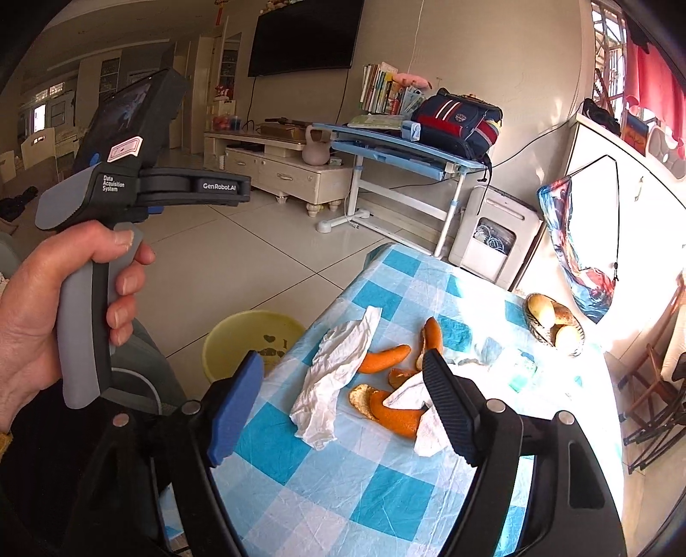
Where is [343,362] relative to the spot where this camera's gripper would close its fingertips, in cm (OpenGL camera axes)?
(-0.1, -3.5, -11.4)

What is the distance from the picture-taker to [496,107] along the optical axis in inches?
29.96

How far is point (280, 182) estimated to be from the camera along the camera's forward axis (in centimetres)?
156.8

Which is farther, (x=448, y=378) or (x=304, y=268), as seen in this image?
(x=304, y=268)

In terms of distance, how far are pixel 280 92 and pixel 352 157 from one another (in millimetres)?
1002

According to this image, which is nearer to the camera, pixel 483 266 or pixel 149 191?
pixel 149 191

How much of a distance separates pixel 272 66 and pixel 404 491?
2509 mm

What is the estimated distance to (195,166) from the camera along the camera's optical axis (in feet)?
7.84

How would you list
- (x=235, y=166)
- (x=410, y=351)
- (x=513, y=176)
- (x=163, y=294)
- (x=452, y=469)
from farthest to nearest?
(x=235, y=166), (x=513, y=176), (x=163, y=294), (x=410, y=351), (x=452, y=469)

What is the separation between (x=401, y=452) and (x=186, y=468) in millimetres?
195

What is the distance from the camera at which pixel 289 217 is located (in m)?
1.50

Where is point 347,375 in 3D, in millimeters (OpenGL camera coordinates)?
(4, -81, -233)

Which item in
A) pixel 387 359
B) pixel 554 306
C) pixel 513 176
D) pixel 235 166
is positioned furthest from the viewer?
pixel 235 166

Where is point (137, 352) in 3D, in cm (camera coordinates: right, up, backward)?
(-42.3, -13.5, -40.7)

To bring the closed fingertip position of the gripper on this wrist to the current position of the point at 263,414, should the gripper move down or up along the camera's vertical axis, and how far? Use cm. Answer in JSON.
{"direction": "down", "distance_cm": 7.3}

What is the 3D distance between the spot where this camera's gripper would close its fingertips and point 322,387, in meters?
0.10

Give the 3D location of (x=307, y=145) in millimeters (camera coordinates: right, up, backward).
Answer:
(-206, 821, -1360)

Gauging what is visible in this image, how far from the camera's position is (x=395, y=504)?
15.1 cm

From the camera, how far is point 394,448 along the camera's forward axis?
19.4cm

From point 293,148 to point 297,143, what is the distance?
47 millimetres

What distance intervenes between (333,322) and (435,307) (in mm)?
151

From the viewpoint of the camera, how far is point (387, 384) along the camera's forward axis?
248mm

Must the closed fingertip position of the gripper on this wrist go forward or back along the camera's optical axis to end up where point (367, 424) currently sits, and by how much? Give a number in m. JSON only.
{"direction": "forward", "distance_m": 0.081}

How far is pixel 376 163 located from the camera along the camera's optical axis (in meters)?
1.50

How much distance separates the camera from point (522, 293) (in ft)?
3.51

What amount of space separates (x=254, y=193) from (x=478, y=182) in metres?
1.50

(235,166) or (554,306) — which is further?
(235,166)
